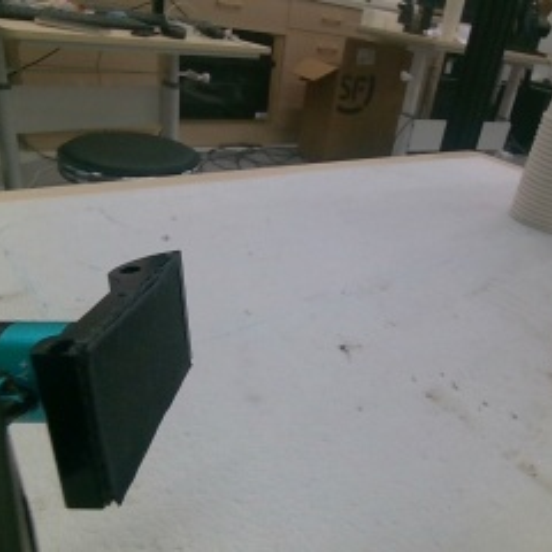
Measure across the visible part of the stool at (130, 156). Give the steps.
True span ≈ 30.3 cm
Edges: (58, 156), (198, 156)
Span in the image = 198 - 58 = 140 px
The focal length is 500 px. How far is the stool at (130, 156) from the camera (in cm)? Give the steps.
Depth = focal length · true span / span in the image = 500 · 30.3 / 140 = 108.2 cm
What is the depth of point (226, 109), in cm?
279.4
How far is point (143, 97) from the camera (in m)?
1.874
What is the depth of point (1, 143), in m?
1.549
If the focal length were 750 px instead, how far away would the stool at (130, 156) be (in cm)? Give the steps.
Depth = focal length · true span / span in the image = 750 · 30.3 / 140 = 162.3 cm
